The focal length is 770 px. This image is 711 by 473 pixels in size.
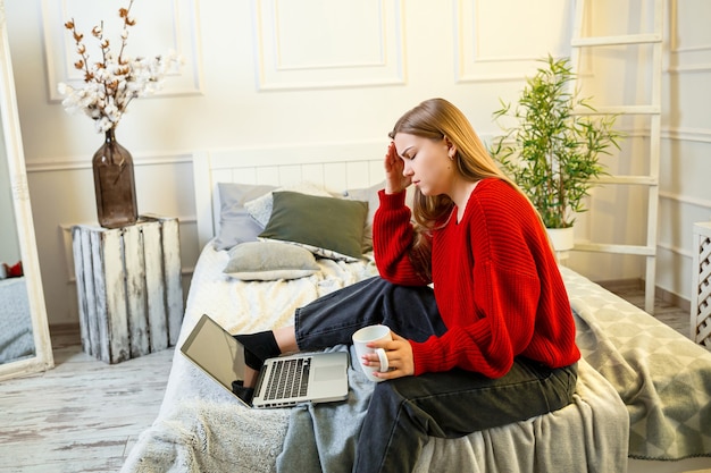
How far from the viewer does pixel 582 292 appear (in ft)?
8.83

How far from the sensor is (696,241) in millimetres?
3164

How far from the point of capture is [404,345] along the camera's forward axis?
5.52 ft

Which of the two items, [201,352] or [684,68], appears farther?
[684,68]

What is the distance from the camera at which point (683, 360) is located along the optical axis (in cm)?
208

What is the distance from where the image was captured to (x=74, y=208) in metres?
3.74

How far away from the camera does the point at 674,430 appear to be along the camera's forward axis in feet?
6.41

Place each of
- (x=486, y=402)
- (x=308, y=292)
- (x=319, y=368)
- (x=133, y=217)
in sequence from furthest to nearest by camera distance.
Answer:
(x=133, y=217), (x=308, y=292), (x=319, y=368), (x=486, y=402)

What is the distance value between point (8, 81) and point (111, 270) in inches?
34.9

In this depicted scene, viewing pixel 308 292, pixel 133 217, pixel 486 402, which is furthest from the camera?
pixel 133 217

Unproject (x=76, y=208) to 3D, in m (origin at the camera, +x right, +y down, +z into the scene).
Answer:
(-1.35, -0.14, 3.74)

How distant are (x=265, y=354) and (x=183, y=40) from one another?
2.05 metres

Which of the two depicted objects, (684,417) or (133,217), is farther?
(133,217)

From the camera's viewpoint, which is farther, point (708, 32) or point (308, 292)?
point (708, 32)

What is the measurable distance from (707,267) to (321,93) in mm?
1922

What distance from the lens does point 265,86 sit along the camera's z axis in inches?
148

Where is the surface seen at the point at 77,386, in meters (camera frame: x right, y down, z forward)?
(-1.14, 0.62, 3.18)

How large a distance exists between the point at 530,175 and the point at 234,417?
2.32m

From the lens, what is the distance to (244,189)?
3.69 m

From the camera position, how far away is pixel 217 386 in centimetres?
199

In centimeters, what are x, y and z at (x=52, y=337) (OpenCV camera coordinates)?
(-149, 50, 380)

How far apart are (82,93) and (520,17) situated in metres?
2.13

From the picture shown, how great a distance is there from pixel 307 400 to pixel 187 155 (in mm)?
2186
